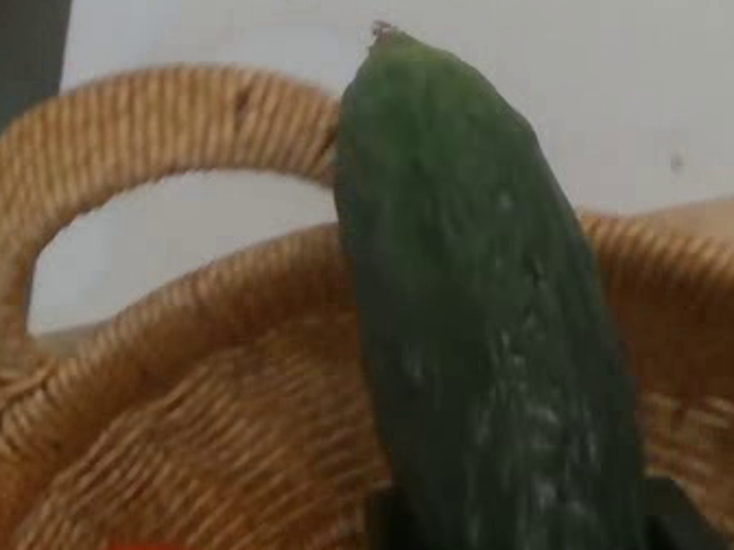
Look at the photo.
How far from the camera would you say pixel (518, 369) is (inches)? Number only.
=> 6.1
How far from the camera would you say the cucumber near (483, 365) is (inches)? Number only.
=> 6.1
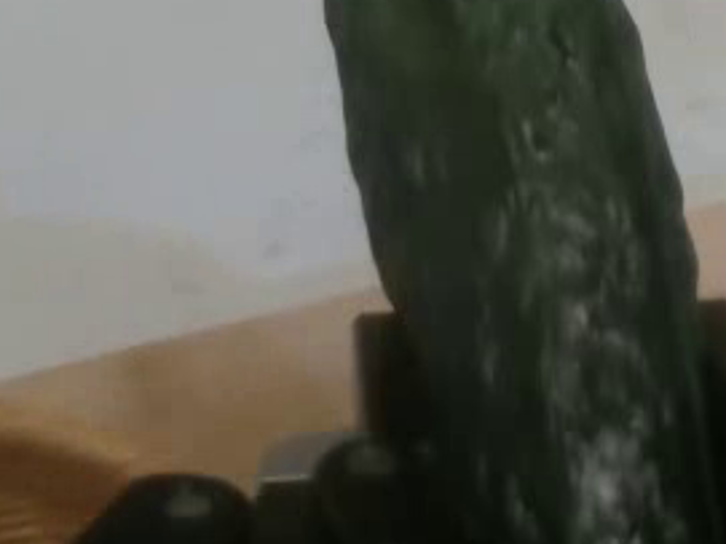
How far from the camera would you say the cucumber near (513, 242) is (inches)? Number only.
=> 6.1
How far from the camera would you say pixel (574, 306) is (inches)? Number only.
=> 6.0
